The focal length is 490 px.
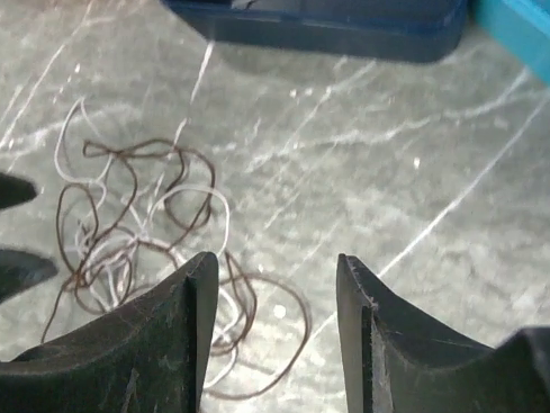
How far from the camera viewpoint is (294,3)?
324 mm

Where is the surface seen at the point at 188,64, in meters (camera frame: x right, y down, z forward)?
(-0.061, -0.101, 0.350)

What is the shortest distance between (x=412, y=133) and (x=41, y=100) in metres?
0.284

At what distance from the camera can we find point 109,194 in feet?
1.203

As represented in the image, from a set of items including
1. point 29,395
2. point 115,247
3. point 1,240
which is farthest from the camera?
point 1,240

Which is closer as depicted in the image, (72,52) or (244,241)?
(244,241)

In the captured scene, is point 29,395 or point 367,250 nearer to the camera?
point 29,395

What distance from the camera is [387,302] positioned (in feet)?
0.329

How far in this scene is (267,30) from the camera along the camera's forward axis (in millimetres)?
295

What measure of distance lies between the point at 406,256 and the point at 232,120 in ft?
0.486

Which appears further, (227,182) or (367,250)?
(227,182)

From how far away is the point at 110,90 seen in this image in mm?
368

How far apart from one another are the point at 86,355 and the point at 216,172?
0.270m

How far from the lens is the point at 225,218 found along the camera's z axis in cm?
33.9

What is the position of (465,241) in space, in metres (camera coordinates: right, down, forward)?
(0.116, 0.021, 0.292)

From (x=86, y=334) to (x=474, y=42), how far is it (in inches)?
11.20

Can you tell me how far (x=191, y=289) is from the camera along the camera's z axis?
0.381 feet

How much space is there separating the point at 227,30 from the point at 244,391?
9.36 inches

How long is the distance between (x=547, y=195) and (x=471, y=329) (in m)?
0.091

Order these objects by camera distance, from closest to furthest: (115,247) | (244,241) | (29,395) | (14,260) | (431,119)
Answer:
(29,395) < (14,260) < (431,119) < (244,241) < (115,247)

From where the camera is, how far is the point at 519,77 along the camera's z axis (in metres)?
0.285

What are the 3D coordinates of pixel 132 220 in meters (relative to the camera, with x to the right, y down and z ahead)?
(-0.104, 0.010, 0.360)

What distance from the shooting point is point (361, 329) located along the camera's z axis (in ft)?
0.299
